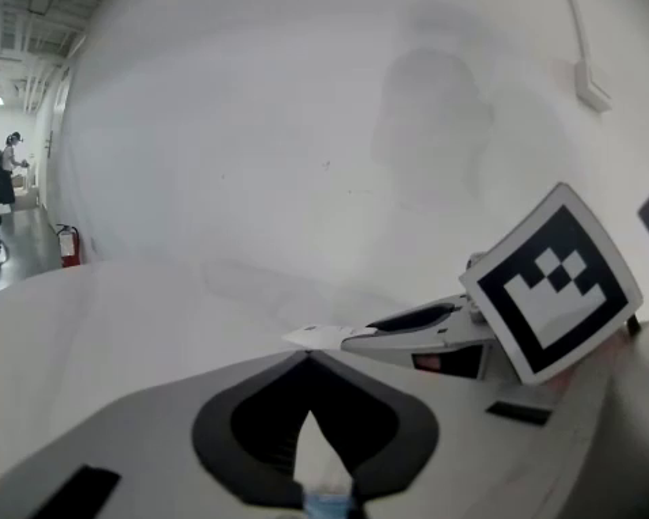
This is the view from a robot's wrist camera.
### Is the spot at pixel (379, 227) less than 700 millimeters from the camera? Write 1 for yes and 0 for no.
1

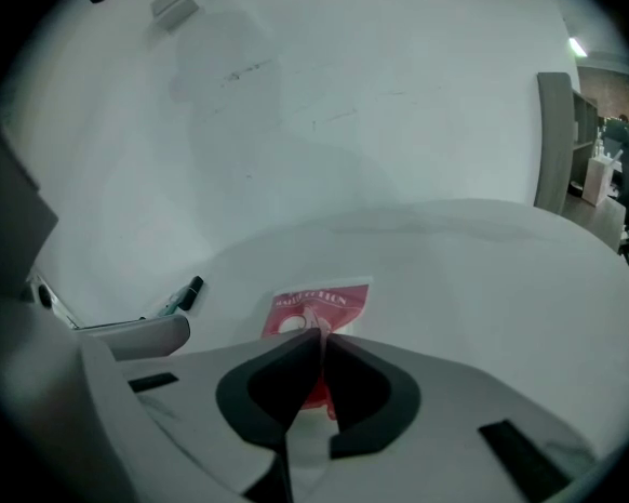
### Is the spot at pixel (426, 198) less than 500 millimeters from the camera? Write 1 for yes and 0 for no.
1

